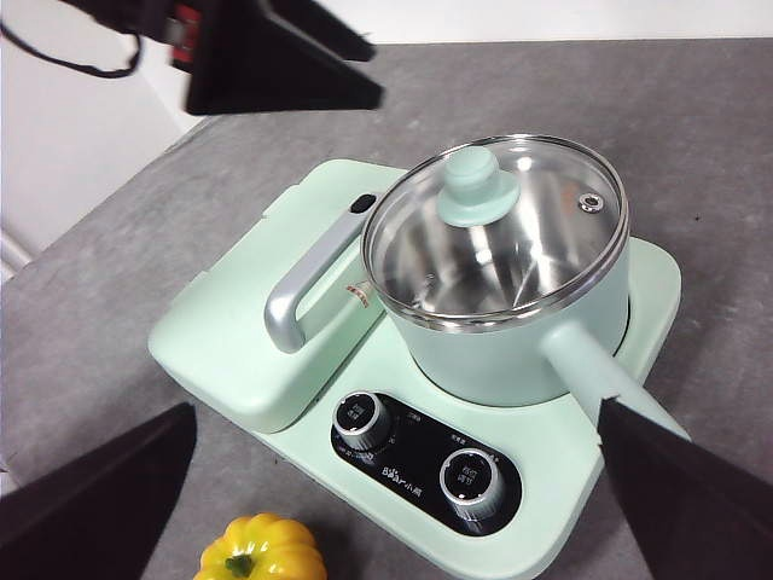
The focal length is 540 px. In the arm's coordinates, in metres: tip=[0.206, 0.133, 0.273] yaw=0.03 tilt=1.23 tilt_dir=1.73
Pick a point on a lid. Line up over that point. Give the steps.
Lid: pixel (503, 228)
Spot straight below the gripper: below the image
Gap right in the image: about 0.030 m
Gap up in the image: about 0.174 m
Image right, in the arm's axes = (cos(yaw), sin(yaw)) = (cos(0.03), sin(0.03)) = (1.000, 0.030)
Image up, in the arm's axes = (-sin(yaw), cos(yaw)) = (-0.030, 1.000)
Move = gap right * image right + gap up * image up = 0.030 * (1.000, 0.030) + 0.174 * (-0.030, 1.000) = (0.025, 0.175) m
Target = tip + move = (0.206, 0.133) + (0.025, 0.175) = (0.231, 0.308) m
Length of the move = sqrt(0.025^2 + 0.175^2) = 0.177 m
Lined up before moving (within 0.02 m)? 0.177 >= 0.02, so no
